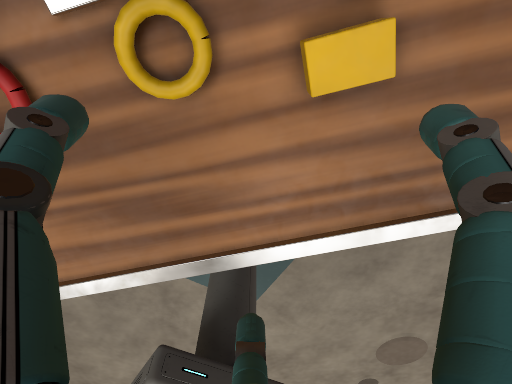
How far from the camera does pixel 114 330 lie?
1907 millimetres

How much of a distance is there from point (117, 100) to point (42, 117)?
21.7 cm

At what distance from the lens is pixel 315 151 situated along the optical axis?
0.334 meters

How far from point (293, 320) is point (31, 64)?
189.8 centimetres

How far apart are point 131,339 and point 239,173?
210.1 cm

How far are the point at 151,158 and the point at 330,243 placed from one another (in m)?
0.262

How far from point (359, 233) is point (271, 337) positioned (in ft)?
5.982

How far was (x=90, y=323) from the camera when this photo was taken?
73.58 inches

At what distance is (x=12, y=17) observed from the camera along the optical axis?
0.266m

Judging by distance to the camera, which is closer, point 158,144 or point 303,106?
point 303,106

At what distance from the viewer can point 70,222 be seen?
1.275ft

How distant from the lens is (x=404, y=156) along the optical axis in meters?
0.337

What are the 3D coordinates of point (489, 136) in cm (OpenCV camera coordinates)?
(8.5, -2.0, 10.2)

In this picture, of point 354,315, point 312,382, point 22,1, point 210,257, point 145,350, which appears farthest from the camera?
point 312,382

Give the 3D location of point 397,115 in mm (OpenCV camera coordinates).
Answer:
(157, -85, 312)

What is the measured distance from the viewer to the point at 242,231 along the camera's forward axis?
39.5 cm

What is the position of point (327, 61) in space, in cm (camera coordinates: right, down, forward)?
(6.6, -12.0, 25.7)

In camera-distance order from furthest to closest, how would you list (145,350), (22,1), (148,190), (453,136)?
(145,350) → (148,190) → (22,1) → (453,136)

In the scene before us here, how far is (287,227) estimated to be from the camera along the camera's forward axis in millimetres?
392

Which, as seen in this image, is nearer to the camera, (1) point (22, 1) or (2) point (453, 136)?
(2) point (453, 136)

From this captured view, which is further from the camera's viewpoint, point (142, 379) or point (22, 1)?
point (142, 379)

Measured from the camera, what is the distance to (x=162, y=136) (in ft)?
1.067

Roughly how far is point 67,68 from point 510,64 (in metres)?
0.453
